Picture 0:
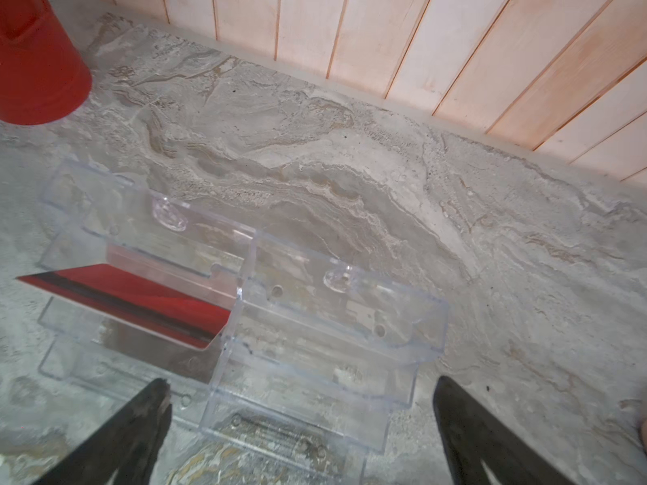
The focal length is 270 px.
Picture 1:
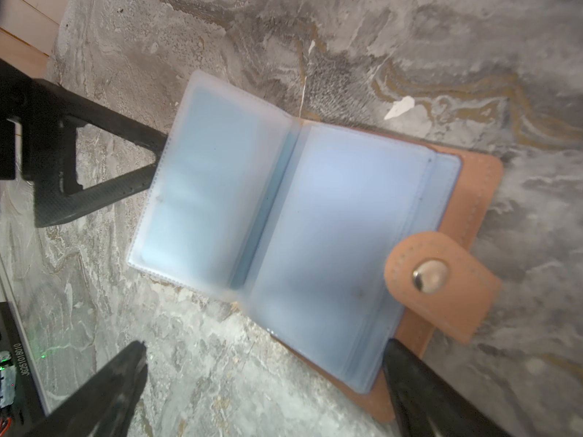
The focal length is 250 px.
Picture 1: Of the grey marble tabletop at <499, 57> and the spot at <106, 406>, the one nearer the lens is the spot at <106, 406>.
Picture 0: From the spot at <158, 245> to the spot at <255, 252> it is 79 mm.
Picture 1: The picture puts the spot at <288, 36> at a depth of 148 mm.
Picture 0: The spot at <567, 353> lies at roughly 258 mm from the camera.
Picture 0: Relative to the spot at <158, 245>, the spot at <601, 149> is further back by 128 mm.
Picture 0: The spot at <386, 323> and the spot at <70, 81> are 342 mm apart.
